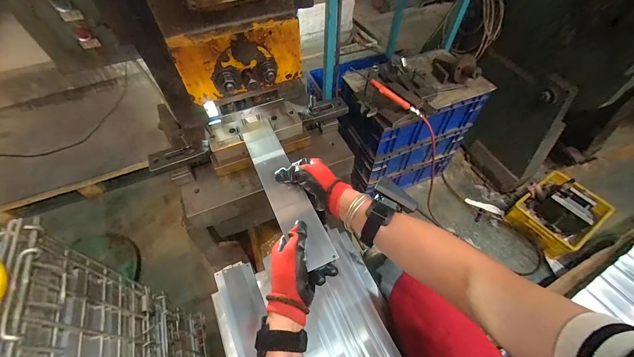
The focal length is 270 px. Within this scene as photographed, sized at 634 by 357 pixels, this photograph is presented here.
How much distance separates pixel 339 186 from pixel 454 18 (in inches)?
45.77

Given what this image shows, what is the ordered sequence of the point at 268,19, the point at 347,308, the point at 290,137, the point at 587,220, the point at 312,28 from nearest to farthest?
the point at 268,19
the point at 347,308
the point at 290,137
the point at 587,220
the point at 312,28

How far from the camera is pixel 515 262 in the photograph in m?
1.111

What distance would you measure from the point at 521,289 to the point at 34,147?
1709 millimetres

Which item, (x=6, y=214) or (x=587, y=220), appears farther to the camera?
(x=6, y=214)

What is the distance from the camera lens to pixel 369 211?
393mm

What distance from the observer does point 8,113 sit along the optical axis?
142.8 cm

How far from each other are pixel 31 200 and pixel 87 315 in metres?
1.152

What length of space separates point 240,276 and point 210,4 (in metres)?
0.485

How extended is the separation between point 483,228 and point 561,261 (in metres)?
0.277

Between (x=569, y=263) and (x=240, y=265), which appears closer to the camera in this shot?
(x=240, y=265)

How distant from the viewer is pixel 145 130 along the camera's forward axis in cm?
132.2

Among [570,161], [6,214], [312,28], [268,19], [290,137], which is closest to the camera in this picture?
[268,19]

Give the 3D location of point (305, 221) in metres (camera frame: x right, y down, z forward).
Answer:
(-0.019, 0.067, 0.431)

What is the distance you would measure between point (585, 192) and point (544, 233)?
25.5 centimetres

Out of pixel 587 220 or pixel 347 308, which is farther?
pixel 587 220

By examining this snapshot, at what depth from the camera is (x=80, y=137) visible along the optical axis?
1.239 m

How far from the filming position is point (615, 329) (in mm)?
211

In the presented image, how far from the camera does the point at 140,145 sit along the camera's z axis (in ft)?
4.356

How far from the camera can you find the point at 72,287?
0.425 metres

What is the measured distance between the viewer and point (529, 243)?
3.733 ft

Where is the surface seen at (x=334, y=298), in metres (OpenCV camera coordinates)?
(0.034, 0.233, 0.527)

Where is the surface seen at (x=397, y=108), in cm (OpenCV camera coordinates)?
(26.4, -22.9, 89.1)
